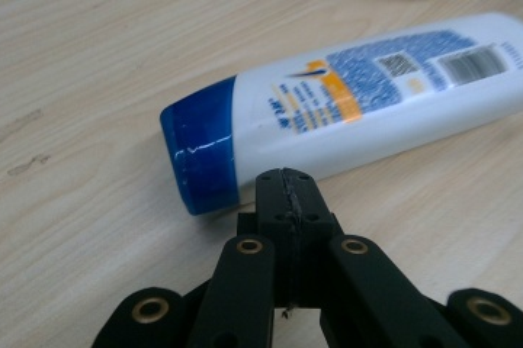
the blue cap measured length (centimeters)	5
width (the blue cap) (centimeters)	2
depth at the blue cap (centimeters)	11
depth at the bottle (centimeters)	12
